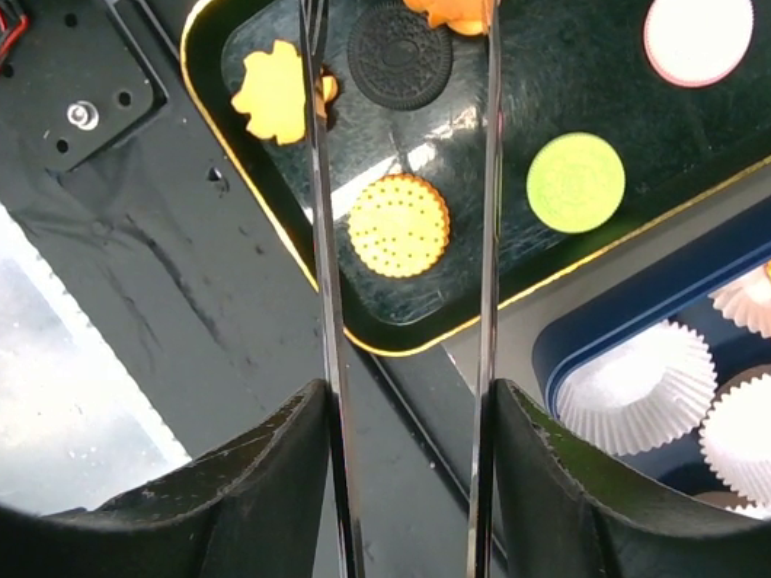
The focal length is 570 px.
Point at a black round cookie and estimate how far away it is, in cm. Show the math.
Location: (399, 56)
Opposite edges: (352, 32), (444, 86)
Size in pixels = √((444 - 352)² + (86 - 32)²) = 107 px
Actual size ≈ 4.6 cm
Distance = focal length × actual size / size in pixels = 570 × 4.6 / 107 = 24.5 cm
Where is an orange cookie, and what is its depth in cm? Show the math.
Location: (399, 219)
Opposite edges: (398, 175), (398, 277)
Size in pixels = 277 - 175 = 102 px
Actual size ≈ 4.8 cm
Distance = focal length × actual size / size in pixels = 570 × 4.8 / 102 = 26.8 cm
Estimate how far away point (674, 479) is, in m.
0.306
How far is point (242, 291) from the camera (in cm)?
29.4
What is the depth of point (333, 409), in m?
0.141
